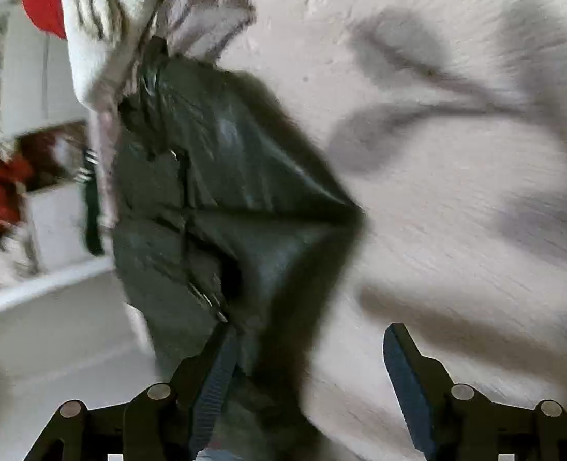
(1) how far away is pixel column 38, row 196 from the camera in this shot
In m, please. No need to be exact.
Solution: Approx. 1.56 m.
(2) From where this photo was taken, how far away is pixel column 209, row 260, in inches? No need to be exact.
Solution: Approx. 8 in.
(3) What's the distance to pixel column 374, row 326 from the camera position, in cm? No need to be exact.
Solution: Approx. 16 cm.
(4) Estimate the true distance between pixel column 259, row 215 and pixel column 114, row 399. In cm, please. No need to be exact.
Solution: Approx. 350 cm.
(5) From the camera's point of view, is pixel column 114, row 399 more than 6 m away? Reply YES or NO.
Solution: NO.
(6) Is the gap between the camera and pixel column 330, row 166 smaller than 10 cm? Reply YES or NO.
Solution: NO.
